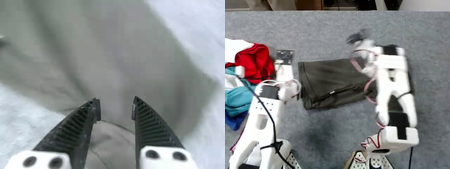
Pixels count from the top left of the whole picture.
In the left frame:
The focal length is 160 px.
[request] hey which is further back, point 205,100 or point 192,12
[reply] Point 205,100 is the more distant one.
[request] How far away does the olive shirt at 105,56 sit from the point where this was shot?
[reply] The camera is 17.9 cm from the olive shirt at 105,56.
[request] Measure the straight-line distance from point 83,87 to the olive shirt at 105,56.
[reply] It comes to 4.4 cm.
